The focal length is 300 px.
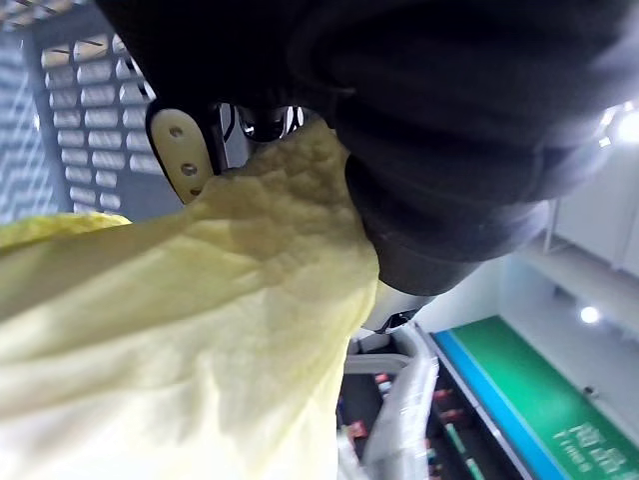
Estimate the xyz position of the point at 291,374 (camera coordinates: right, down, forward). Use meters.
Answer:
(-0.009, 0.032, 0.078)

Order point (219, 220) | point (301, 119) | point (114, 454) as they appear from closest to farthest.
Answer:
point (114, 454) < point (219, 220) < point (301, 119)

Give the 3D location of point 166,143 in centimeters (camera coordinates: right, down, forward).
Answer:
(-5.4, -3.6, 10.1)

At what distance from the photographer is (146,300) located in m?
0.073

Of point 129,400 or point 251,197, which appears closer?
point 129,400

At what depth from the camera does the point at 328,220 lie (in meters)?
0.087

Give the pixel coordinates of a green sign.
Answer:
[539, 400]

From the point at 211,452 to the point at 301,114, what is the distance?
10.7 cm

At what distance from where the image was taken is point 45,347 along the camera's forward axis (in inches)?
2.44

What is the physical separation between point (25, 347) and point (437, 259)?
93mm

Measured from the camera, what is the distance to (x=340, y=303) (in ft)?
0.273

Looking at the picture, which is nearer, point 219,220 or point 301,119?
point 219,220

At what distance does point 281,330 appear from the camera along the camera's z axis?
7.9cm

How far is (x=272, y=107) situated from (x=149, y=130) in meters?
0.044

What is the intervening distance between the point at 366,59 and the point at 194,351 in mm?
71

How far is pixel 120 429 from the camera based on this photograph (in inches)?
2.47

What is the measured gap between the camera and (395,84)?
0.166 ft

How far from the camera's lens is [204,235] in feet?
0.275
